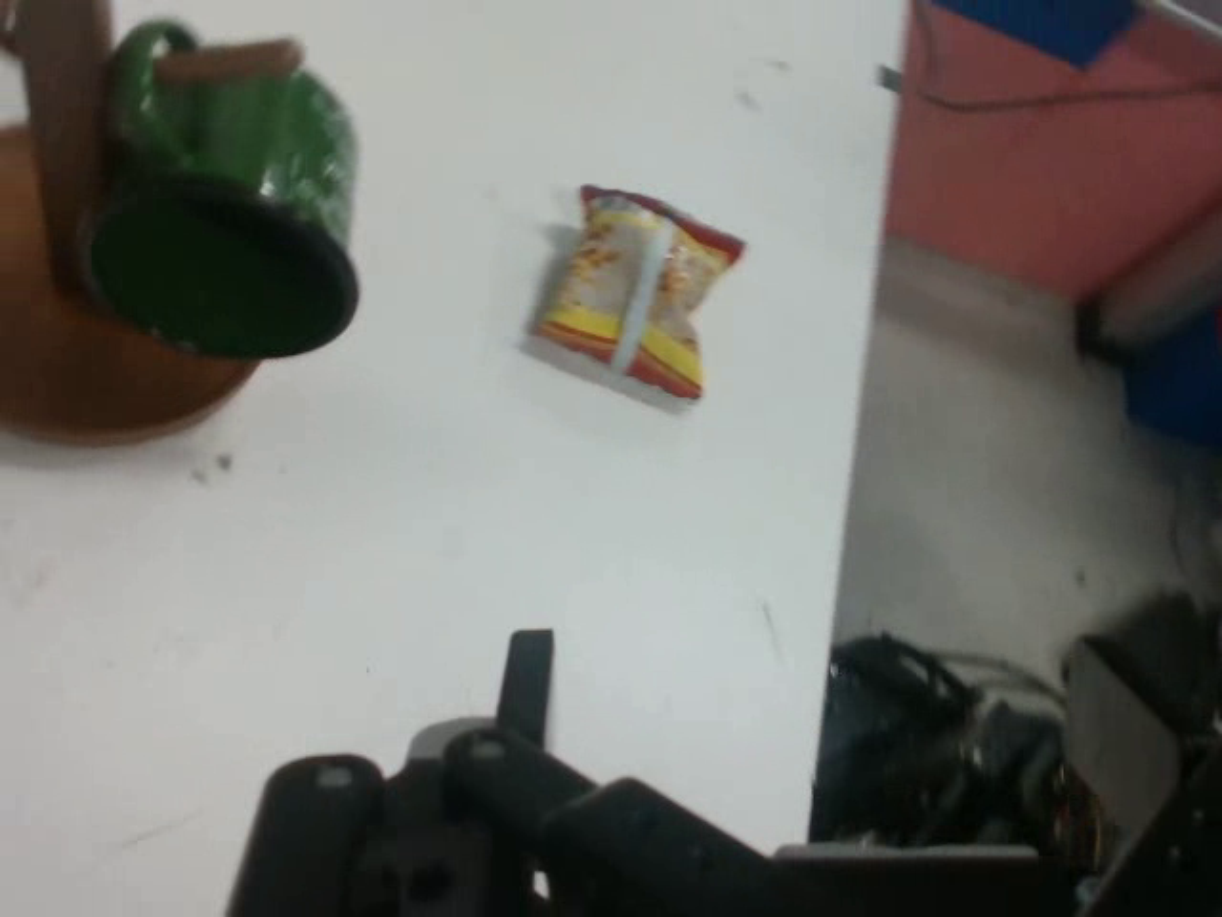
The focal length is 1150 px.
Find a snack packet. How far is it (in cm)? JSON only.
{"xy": [646, 262], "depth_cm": 52.8}
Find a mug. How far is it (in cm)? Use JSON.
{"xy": [218, 239], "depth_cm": 42.1}
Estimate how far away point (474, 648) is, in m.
0.464
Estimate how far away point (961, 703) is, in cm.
87.2
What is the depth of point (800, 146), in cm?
64.4
